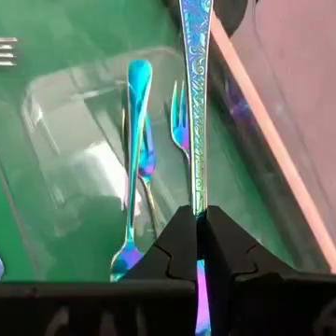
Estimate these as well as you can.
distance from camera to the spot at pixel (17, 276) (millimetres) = 224
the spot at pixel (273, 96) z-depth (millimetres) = 305
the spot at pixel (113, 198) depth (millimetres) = 250
